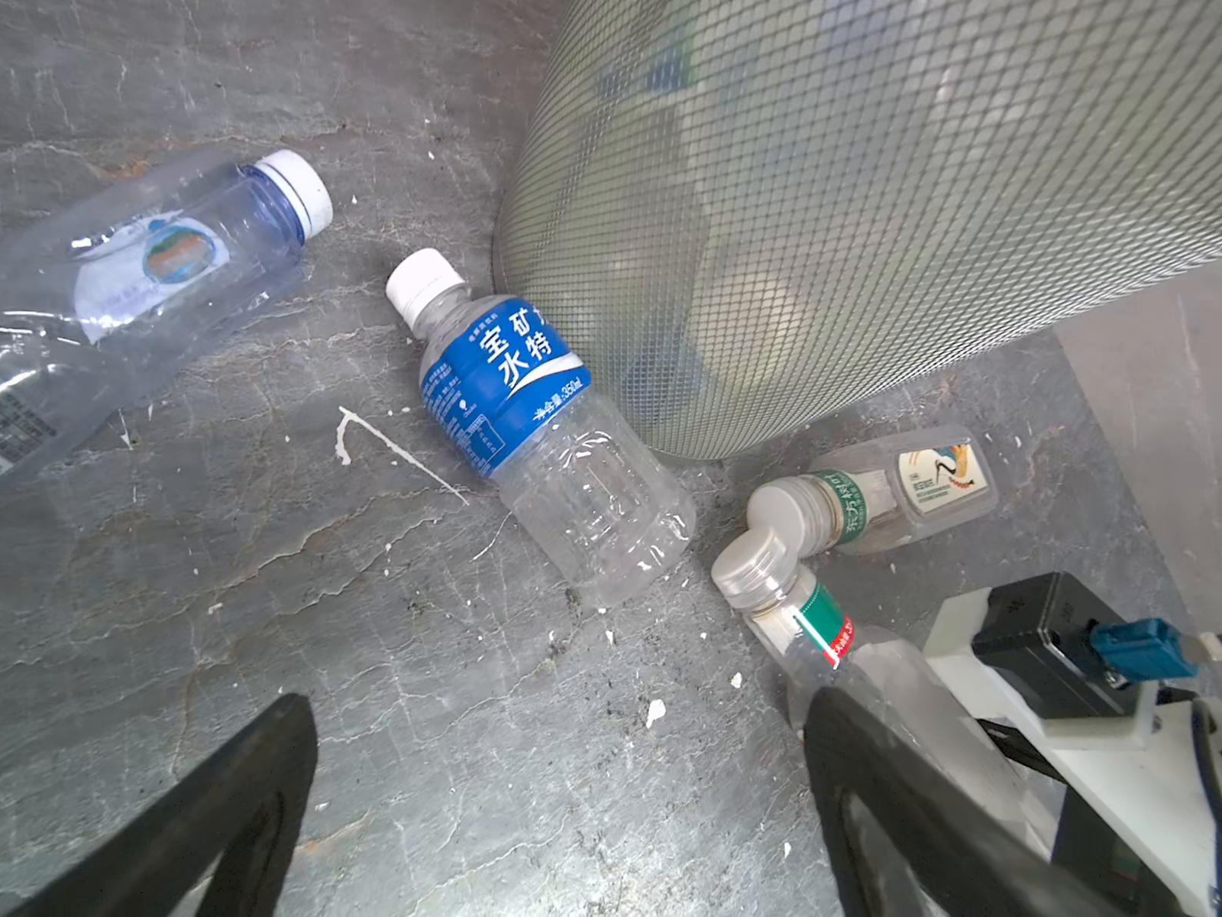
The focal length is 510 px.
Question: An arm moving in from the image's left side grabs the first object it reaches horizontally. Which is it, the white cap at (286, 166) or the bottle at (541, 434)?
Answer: the white cap

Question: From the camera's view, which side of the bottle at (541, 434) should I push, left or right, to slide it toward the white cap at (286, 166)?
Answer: right

